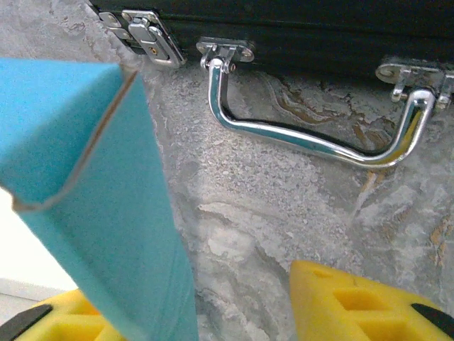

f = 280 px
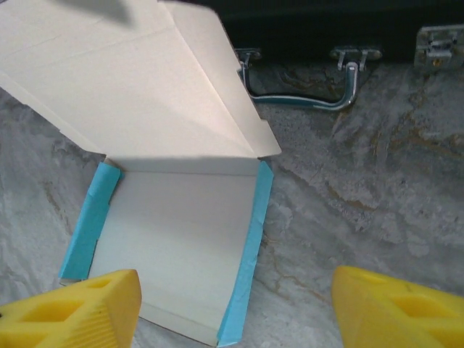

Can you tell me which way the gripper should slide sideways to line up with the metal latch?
right
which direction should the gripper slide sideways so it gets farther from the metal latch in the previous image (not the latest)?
right
